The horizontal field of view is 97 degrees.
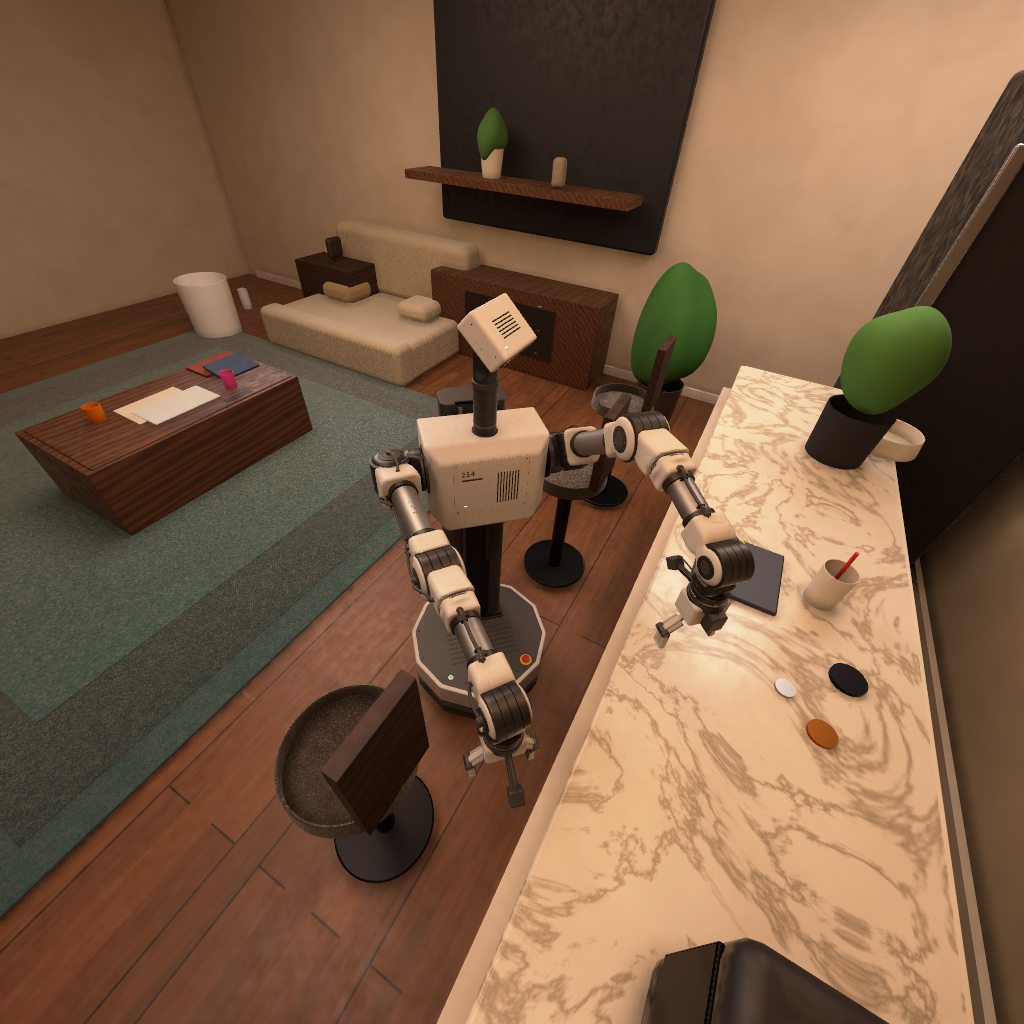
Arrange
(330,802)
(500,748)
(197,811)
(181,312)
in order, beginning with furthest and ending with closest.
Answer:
1. (181,312)
2. (197,811)
3. (330,802)
4. (500,748)

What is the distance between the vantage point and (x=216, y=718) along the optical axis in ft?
6.085

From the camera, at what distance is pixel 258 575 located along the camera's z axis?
236.8 centimetres

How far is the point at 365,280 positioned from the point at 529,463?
4.298 m

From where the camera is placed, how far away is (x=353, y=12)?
11.997ft

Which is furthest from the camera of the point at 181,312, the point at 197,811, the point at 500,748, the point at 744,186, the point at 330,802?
the point at 181,312

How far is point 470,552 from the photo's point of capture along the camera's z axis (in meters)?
1.659

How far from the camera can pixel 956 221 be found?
1.710 meters

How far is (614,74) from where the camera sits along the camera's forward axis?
3028 mm

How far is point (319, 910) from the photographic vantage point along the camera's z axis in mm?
1442

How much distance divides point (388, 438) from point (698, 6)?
3.227m

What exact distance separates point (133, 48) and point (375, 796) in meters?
6.902

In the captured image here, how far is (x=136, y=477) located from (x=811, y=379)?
4607 mm

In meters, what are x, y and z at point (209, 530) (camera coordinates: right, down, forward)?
(-1.719, 0.105, 2.578)

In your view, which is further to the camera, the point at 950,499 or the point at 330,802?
the point at 950,499

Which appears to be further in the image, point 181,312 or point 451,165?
point 181,312

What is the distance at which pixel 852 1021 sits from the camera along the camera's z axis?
1.386 feet

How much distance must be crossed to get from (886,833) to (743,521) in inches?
33.10

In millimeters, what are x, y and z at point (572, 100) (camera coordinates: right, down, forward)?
(429, -2919, 3217)

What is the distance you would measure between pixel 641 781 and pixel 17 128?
260.62 inches

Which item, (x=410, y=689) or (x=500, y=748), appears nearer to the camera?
(x=500, y=748)

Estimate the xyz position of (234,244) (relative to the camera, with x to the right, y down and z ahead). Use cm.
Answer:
(-351.2, -338.5, 574.0)

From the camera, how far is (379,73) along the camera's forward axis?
382.6cm
